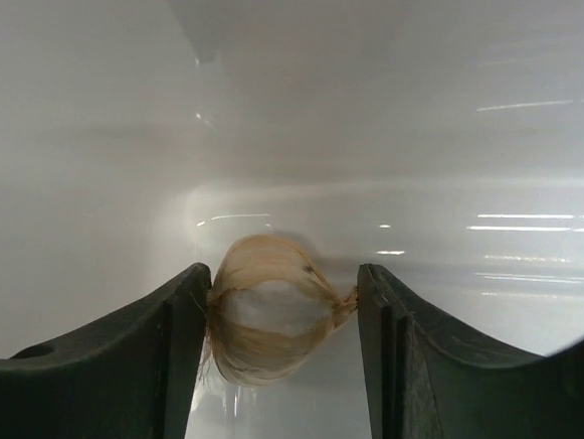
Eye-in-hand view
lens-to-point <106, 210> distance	18 centimeters.
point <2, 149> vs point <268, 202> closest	Point <268, 202>.
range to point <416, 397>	8 centimeters.
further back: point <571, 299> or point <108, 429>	Point <571, 299>.
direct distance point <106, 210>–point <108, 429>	13 centimeters.
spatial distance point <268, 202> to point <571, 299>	11 centimeters.
